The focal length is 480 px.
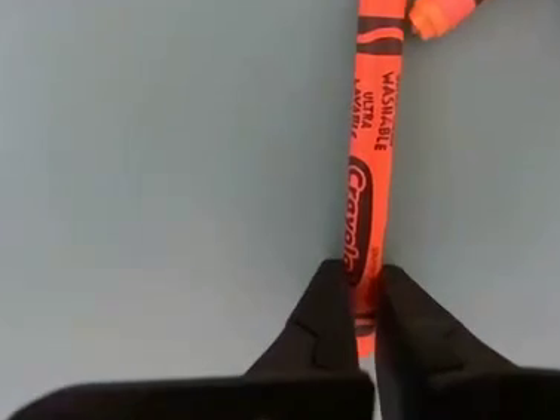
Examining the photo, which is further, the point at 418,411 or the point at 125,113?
the point at 125,113

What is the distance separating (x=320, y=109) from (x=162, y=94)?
0.031m

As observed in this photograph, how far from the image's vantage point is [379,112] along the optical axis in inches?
3.41

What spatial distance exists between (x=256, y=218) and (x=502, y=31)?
6.1 cm

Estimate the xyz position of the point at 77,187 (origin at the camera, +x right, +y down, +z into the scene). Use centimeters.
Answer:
(-4.2, -0.5, 10.4)

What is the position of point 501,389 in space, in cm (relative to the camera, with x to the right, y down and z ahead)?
(2.0, 1.7, 4.3)

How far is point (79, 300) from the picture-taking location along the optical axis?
0.115 meters

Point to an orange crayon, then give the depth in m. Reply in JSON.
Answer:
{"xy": [376, 115], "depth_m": 0.087}

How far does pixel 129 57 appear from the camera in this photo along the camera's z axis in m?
0.092

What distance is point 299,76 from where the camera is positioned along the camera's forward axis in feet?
0.300

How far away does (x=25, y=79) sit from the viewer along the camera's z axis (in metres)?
0.095

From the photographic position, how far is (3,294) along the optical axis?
0.115m

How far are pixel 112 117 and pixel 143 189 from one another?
0.016m

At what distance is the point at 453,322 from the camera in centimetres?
7.5

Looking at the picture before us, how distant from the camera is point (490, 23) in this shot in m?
0.086

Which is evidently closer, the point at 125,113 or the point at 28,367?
the point at 125,113

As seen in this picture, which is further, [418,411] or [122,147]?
[122,147]

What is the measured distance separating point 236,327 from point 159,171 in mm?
41
